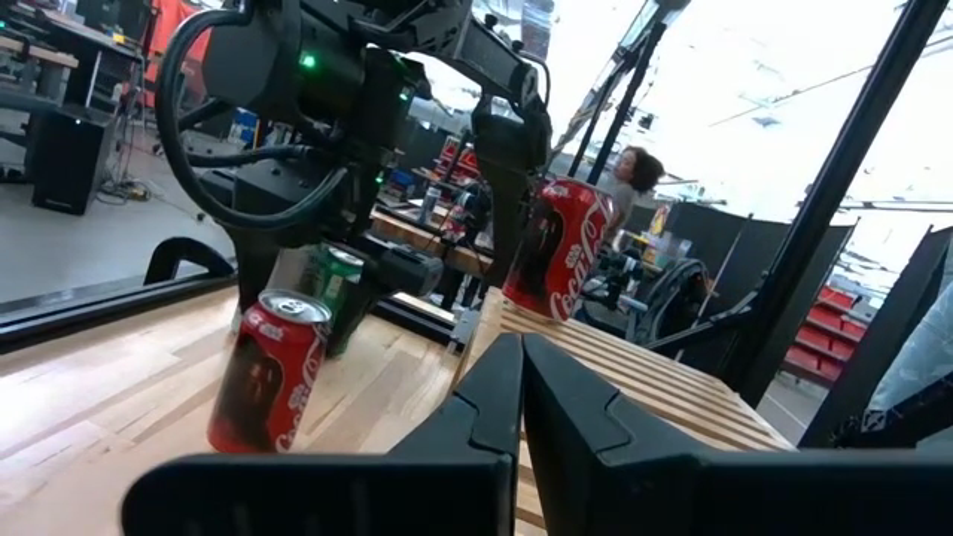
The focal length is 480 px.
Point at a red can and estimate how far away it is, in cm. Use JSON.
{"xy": [276, 359], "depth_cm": 35.3}
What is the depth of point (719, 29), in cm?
437.6
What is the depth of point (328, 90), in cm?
29.8
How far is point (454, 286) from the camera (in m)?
2.099
